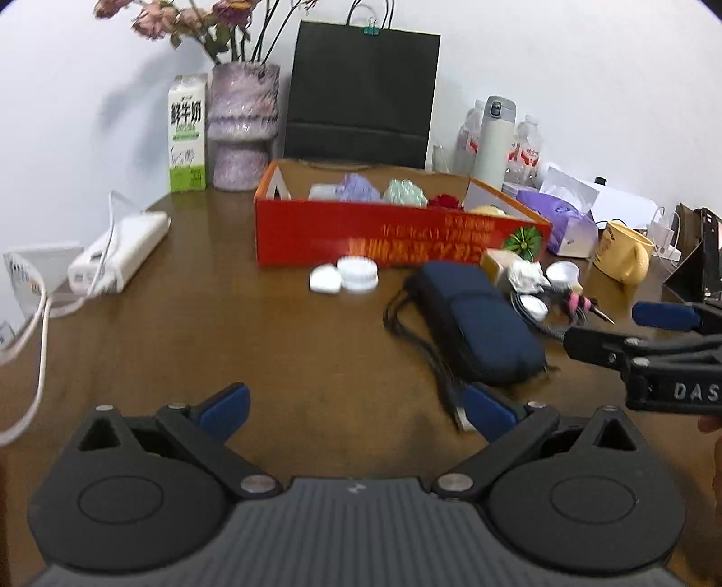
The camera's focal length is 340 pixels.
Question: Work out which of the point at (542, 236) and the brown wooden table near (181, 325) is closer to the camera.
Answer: the brown wooden table near (181, 325)

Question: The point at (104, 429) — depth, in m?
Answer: Its depth is about 0.070 meters.

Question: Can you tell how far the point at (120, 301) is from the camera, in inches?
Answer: That's 9.7 inches.

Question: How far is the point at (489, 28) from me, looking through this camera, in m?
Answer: It's about 0.508 meters away.

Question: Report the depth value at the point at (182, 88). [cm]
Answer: I'd estimate 45.5 centimeters.

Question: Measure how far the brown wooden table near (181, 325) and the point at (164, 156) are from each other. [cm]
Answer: roughly 57.3 centimeters

